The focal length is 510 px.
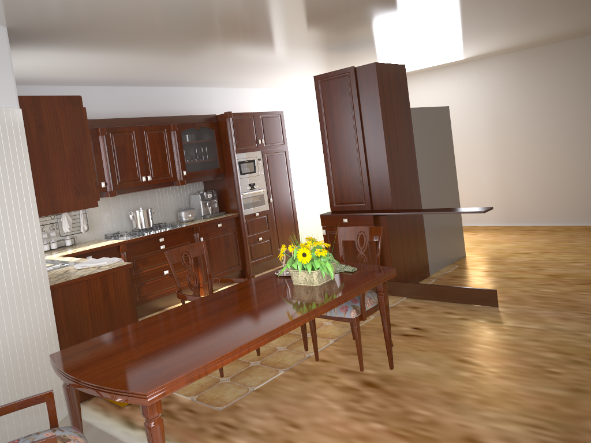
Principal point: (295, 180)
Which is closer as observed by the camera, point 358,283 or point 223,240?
point 358,283

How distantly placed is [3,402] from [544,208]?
6.71 meters

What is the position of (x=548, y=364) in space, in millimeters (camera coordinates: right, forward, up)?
(1521, 3067, -1107)

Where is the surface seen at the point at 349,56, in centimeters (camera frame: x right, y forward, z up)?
(61, 573, 140)

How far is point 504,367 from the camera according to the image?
3.10 meters

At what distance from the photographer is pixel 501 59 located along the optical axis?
7.23m

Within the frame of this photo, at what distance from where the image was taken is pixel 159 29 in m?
3.63

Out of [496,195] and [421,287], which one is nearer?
[421,287]

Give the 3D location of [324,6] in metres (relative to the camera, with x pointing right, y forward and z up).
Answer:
(0.20, 3.58, 1.22)

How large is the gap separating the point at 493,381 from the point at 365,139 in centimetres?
256

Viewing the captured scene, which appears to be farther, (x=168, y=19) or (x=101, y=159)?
(x=101, y=159)

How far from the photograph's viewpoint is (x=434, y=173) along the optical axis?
5.51 meters

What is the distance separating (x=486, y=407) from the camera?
2.69 meters

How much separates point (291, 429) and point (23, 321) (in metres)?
1.65

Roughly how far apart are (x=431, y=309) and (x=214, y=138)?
3212 mm

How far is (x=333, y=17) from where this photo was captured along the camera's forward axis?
391 centimetres

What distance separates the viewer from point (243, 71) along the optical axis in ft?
19.2

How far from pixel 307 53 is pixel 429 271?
258 cm

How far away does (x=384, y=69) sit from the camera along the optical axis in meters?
4.86

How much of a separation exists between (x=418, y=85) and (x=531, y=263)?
3728 mm

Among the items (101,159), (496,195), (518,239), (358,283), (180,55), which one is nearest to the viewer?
(358,283)

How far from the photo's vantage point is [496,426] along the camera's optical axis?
2.51m

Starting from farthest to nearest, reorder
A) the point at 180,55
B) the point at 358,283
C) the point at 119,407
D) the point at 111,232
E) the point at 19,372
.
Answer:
the point at 111,232
the point at 180,55
the point at 119,407
the point at 19,372
the point at 358,283
